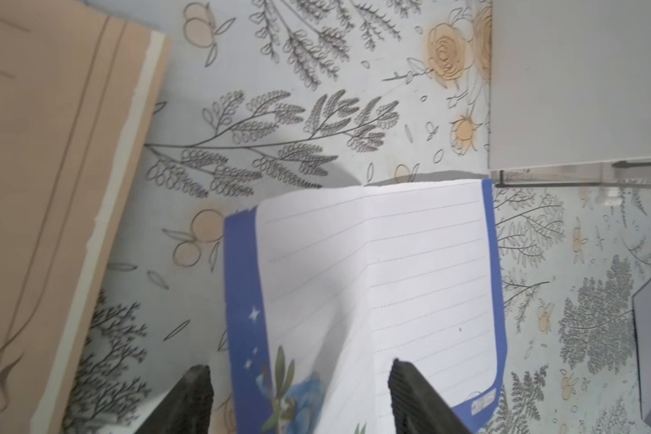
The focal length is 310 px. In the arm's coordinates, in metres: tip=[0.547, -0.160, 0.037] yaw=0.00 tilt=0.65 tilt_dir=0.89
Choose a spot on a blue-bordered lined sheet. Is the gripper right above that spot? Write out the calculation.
Blue-bordered lined sheet: at (361, 273)
Where the gripper would land: (288, 367)
Gap right in the image ≈ 0.042 m
Gap up in the image ≈ 0.022 m
Image right, in the arm's axes = (cos(yaw), sin(yaw)) = (cos(0.00), sin(0.00)) = (1.000, 0.000)
Image up, in the arm's axes = (-sin(yaw), cos(yaw)) = (0.000, 1.000)
Move = gap right * image right + gap up * image up = 0.042 * (1.000, 0.000) + 0.022 * (0.000, 1.000) = (0.042, 0.022) m
Goal = tip + move = (0.547, -0.160) + (0.042, 0.022) = (0.589, -0.138) m
Length of the move = sqrt(0.042^2 + 0.022^2) = 0.047 m
Lined up (within 0.02 m)? 0.047 >= 0.02, so no
